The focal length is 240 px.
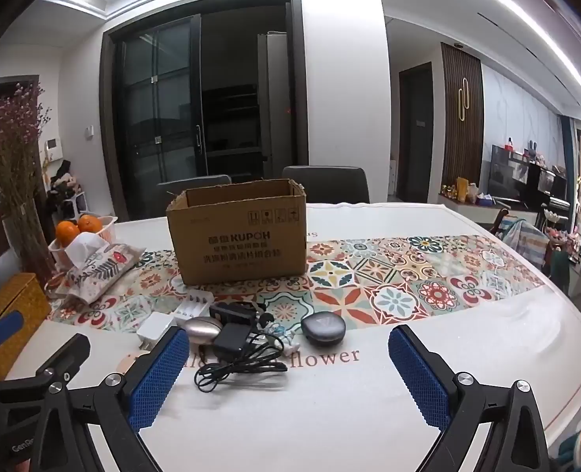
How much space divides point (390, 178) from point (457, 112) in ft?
5.564

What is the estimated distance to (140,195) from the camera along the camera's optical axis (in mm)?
1687

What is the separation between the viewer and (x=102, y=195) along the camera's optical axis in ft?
4.991

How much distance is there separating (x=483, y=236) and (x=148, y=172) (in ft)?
6.761

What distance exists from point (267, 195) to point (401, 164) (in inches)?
144.67

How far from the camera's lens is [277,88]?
1.543m

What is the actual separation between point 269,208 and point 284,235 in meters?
0.052

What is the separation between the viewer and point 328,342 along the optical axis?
27.5 centimetres

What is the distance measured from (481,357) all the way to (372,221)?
1.648ft

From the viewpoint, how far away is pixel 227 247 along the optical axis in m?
0.393

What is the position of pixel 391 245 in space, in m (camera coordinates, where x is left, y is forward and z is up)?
(-0.241, 0.544, -0.018)

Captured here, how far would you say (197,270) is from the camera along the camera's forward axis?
40.4 cm

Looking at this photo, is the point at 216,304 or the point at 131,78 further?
the point at 131,78

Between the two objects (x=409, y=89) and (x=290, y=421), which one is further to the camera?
(x=409, y=89)

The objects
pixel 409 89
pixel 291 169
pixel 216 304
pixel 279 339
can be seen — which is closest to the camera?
pixel 279 339

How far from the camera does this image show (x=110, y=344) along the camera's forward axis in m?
0.272

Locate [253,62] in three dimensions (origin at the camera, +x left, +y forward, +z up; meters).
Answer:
(0.275, 1.497, 1.339)

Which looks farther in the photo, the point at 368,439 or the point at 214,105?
the point at 214,105

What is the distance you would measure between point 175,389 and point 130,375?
0.223 metres

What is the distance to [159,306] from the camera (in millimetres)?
364

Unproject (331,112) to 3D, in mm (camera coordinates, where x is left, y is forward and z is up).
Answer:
(-267, 1440, 823)

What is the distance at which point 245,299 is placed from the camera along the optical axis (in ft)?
1.255

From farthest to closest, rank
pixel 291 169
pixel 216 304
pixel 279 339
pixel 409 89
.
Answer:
pixel 409 89
pixel 291 169
pixel 216 304
pixel 279 339
